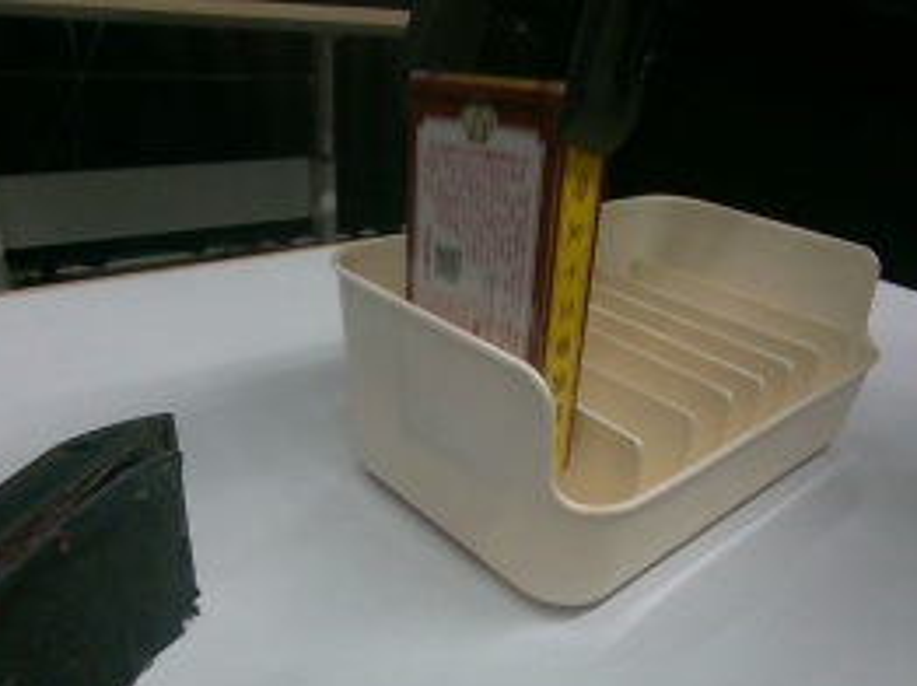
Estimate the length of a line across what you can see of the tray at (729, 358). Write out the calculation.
Physical size ≈ 23.3 cm
Edge pixels: (353, 441), (875, 358)
Size in pixels = √((875 − 353)² + (441 − 358)²) = 529 px
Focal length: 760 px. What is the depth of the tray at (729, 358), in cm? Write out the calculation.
Depth = focal length × physical size ÷ size in pixels = 760 × 23.3 ÷ 529 = 33.5 cm
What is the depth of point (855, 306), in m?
0.349
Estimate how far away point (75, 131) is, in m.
1.760
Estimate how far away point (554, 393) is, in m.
0.242
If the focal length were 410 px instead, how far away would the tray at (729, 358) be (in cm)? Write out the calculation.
Depth = focal length × physical size ÷ size in pixels = 410 × 23.3 ÷ 529 = 18.1 cm
